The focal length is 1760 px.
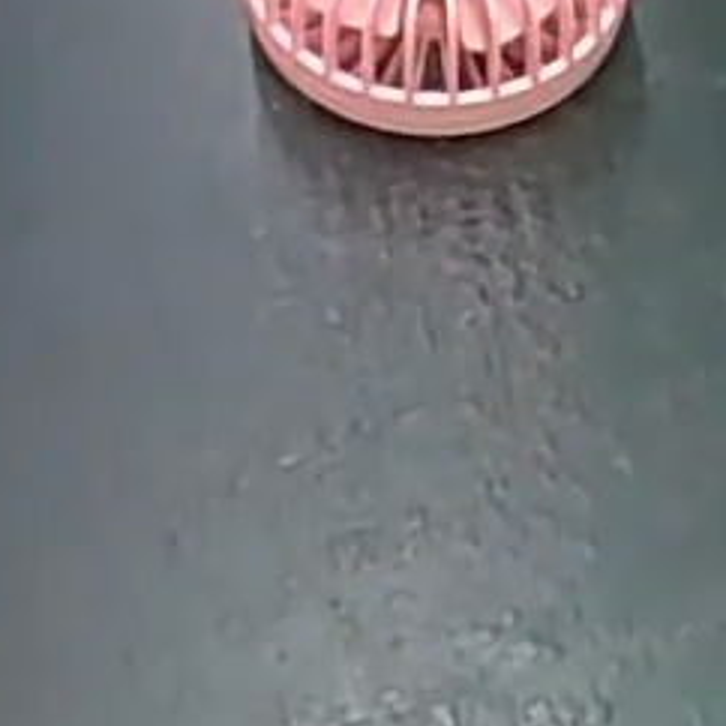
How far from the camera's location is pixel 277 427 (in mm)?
368

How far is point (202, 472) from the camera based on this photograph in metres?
0.36

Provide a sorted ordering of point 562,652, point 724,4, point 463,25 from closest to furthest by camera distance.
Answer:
point 562,652, point 463,25, point 724,4

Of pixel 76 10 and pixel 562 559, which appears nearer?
pixel 562 559

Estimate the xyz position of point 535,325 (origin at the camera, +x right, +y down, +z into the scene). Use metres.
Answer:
(0.037, -0.008, 0.376)

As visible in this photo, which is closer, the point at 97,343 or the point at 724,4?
the point at 97,343

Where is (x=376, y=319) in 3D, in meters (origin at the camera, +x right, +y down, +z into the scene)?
(0.003, -0.009, 0.377)

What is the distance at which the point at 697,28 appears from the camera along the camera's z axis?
41.3cm

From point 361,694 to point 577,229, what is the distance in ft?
0.37

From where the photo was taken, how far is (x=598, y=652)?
342 millimetres

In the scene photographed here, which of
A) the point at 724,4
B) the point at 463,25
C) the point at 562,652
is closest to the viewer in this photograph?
the point at 562,652

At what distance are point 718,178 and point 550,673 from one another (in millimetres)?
122

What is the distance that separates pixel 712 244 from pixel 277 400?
10.1 centimetres

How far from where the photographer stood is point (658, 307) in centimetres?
37.6

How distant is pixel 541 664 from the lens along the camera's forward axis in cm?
34.1

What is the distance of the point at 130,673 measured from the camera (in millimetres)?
346

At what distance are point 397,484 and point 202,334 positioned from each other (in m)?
0.05

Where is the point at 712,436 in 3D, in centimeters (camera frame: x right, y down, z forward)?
(7.2, 1.5, 36.0)

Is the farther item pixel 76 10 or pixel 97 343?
pixel 76 10

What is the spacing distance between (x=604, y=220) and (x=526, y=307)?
0.095 ft

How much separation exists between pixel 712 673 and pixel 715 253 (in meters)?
0.09

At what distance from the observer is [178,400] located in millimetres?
371

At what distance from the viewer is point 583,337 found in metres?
0.37
